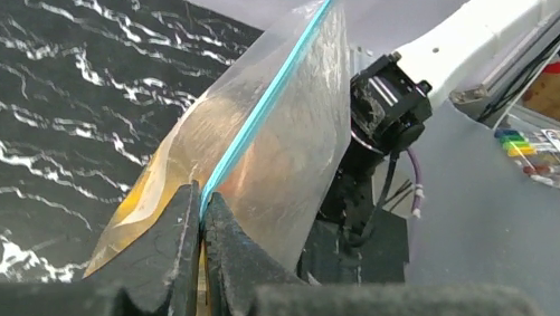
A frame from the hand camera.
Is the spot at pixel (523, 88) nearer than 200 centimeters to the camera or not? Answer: yes
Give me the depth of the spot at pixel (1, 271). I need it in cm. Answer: Close to 36.3 centimeters.
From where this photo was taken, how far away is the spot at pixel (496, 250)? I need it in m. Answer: Maybe 0.642 meters.
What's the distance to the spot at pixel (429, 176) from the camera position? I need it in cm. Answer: It's about 68.6 centimeters away.
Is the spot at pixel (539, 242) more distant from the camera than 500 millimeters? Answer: yes
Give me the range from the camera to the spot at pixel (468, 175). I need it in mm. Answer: Roughly 728 millimeters from the viewpoint.
